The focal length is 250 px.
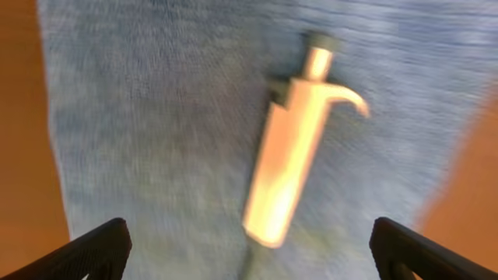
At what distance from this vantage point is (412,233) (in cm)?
7.5

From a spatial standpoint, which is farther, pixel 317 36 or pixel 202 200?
pixel 202 200

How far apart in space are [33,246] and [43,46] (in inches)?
7.26

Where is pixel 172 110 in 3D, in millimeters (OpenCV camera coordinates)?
(-49, -21, 177)

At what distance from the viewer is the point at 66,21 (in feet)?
0.53

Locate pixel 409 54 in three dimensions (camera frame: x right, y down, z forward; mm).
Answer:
(101, -53, 152)

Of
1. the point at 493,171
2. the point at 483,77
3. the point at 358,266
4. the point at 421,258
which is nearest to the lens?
the point at 421,258

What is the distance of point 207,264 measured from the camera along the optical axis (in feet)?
0.74

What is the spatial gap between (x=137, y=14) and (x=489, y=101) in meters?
0.23

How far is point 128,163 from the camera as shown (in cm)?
19.4

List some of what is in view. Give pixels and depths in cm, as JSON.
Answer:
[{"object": "cloth", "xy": [155, 117], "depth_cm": 17.9}, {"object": "pipette", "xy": [292, 168], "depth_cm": 16.5}]

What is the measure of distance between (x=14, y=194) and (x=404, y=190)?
1.037 ft

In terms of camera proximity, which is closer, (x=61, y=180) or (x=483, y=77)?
(x=483, y=77)

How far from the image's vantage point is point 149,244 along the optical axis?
221mm

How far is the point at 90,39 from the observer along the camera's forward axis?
163 mm

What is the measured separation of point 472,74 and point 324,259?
0.559 ft

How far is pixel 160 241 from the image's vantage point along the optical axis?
0.22 m

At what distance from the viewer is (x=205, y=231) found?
0.695 feet
